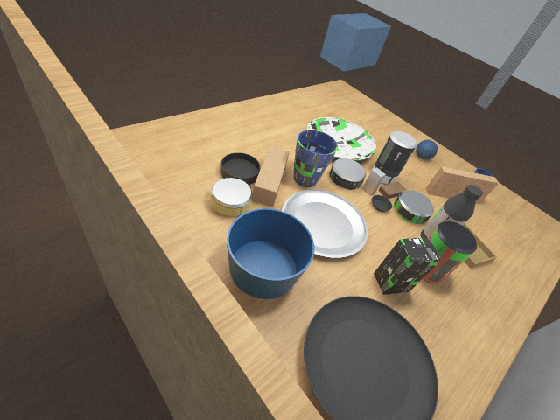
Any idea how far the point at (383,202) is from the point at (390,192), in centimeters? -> 3.6
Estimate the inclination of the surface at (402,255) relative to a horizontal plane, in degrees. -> 89
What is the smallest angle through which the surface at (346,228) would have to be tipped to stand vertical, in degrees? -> 90
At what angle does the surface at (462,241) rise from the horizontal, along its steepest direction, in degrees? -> 0
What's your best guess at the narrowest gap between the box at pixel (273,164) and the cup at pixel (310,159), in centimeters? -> 1.7
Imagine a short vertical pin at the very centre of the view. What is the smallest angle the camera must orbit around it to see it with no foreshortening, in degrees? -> 46
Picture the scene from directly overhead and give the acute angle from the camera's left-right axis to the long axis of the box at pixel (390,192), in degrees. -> 27
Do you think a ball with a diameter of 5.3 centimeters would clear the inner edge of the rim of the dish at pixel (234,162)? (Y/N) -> Y
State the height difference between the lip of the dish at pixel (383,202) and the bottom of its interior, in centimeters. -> 0.8
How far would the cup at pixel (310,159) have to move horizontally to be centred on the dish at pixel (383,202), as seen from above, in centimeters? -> 18.9
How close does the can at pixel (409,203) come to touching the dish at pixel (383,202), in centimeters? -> 0.8
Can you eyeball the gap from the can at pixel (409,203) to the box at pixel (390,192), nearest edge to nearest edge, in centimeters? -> 0.9
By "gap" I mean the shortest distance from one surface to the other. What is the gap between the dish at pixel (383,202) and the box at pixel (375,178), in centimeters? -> 0.9
